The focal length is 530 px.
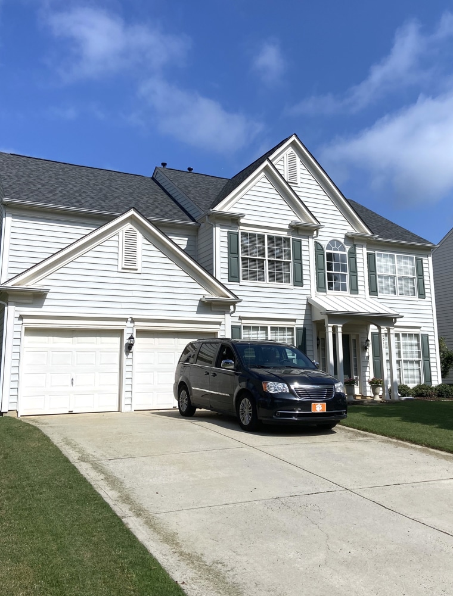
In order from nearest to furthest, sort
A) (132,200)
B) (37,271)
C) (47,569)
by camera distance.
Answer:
(47,569) < (37,271) < (132,200)

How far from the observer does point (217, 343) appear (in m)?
11.9

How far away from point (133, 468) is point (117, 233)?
8724 mm

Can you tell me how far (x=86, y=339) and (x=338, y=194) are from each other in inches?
460

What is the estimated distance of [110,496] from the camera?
5.90 meters

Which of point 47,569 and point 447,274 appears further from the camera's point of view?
point 447,274

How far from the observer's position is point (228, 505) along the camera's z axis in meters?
5.66

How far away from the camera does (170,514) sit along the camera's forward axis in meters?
5.36

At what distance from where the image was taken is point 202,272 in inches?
610

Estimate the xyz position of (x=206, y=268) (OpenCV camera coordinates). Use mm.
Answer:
(-686, -1004, 18141)

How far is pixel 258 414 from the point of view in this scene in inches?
385

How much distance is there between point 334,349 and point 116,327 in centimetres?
889

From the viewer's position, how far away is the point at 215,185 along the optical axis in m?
22.1

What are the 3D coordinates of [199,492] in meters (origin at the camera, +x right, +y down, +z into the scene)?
(-0.32, 2.26, 6.13)

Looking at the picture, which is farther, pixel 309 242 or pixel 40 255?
pixel 309 242

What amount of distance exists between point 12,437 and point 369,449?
20.3ft

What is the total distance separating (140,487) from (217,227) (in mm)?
12480

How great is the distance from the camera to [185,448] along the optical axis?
855 centimetres

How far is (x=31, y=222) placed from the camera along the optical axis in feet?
52.5

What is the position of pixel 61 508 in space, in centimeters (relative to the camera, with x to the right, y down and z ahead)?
(-168, 215, 539)

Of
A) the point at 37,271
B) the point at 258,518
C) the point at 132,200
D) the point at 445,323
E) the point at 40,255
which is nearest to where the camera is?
the point at 258,518

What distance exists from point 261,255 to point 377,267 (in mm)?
5693

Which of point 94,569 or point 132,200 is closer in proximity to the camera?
point 94,569
